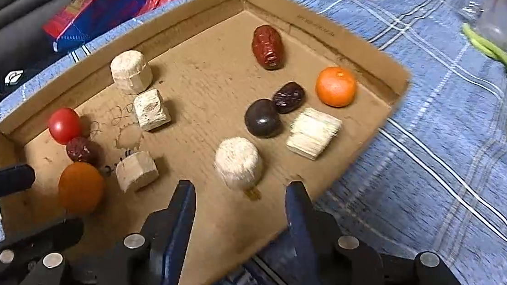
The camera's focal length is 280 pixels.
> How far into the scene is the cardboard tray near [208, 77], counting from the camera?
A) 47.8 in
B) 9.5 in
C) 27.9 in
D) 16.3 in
B
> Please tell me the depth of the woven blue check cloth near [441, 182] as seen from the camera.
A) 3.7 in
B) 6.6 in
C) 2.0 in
B
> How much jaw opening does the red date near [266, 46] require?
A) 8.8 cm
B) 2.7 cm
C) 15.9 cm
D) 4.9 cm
B
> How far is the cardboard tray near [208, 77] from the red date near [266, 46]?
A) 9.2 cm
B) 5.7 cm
B
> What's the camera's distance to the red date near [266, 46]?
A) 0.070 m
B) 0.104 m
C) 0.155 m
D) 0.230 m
D
